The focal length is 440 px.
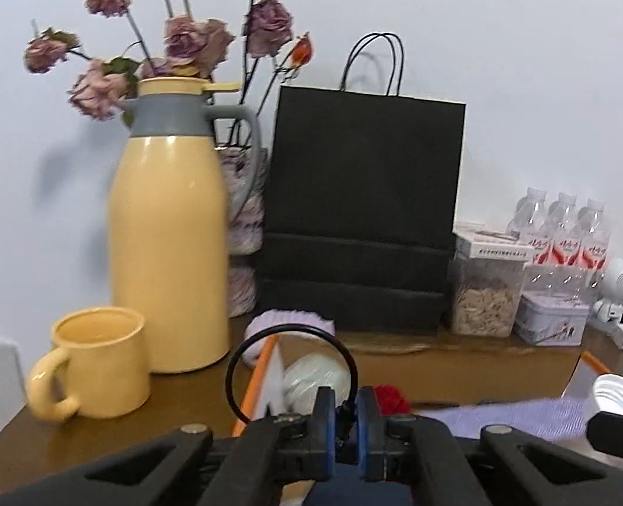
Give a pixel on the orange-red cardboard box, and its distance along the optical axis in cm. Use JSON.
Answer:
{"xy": [259, 386], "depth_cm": 30.9}

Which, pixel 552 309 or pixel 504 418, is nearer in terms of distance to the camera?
pixel 504 418

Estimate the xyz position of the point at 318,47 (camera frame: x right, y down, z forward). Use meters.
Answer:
(0.006, -0.321, 0.632)

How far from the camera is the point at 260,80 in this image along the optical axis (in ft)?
2.096

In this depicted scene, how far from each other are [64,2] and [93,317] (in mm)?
616

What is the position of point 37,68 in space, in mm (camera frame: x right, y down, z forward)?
(-377, -260, 477)

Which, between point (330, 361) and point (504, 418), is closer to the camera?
point (504, 418)

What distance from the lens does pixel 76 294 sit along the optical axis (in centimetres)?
73.4

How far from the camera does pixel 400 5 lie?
0.610 metres

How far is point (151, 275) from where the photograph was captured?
1.390ft

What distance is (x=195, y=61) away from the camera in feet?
1.509

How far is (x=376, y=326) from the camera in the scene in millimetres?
600

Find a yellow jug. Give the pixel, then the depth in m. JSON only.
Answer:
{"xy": [166, 250], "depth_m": 0.424}

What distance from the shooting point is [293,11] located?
62.0 cm

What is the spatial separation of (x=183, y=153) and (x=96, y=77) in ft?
0.513

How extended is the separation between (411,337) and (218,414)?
0.306 m

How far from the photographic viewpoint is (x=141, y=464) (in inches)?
3.08

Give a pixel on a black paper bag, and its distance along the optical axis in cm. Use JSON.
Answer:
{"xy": [361, 215], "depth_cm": 57.8}

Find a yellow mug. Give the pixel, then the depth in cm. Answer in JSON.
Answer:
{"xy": [98, 363], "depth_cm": 34.2}

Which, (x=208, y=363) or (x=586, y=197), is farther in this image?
(x=586, y=197)

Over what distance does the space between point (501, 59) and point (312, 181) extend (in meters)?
0.380
